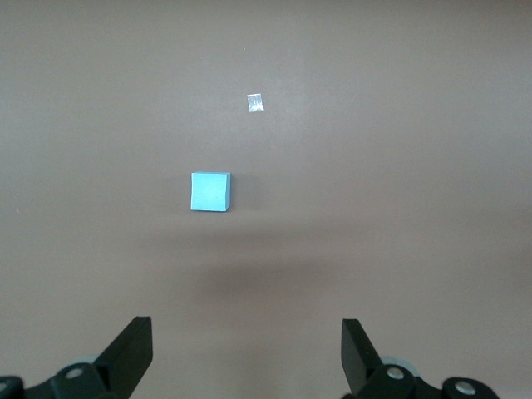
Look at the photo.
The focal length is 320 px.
Operator: Distance from the jaw tips to the blue block along the approach axis? Roughly is fine.
Robot: 38 centimetres
Operator: Sideways and up-down adjustment to point the claw at the blue block? Roughly is fine.
Robot: 9 centimetres to the left; 6 centimetres up
